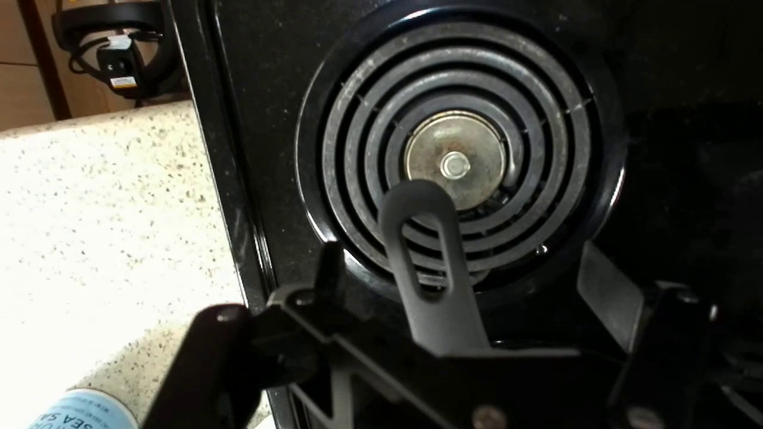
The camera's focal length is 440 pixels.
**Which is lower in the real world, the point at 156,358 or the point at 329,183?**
the point at 156,358

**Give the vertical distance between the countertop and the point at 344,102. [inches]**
roughly 2.2 inches

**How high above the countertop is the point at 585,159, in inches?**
roughly 1.9 inches

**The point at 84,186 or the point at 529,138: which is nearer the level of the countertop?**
the point at 84,186

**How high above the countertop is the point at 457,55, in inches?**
roughly 2.1 inches

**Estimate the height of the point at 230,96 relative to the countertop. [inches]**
roughly 1.9 inches

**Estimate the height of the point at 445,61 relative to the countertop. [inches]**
roughly 2.1 inches

